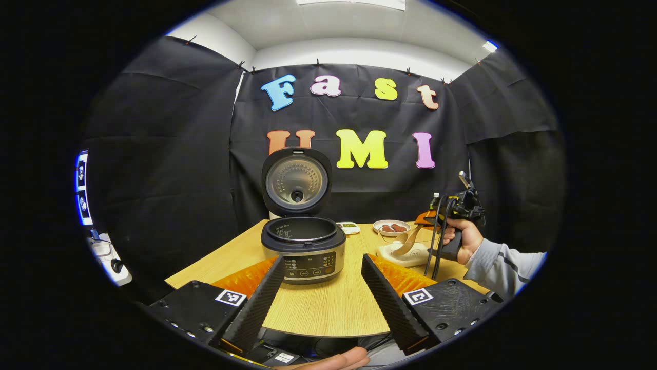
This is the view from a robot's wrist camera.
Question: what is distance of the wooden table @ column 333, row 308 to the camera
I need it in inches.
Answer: 10.5 inches.

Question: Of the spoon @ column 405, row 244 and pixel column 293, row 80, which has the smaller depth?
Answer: The spoon @ column 405, row 244.

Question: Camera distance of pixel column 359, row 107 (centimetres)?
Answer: 100.3 centimetres.

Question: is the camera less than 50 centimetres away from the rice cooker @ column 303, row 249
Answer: Yes.

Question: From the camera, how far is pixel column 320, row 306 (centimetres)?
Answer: 27.0 centimetres.

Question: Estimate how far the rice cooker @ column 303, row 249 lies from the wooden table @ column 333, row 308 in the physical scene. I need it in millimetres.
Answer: 175 millimetres.

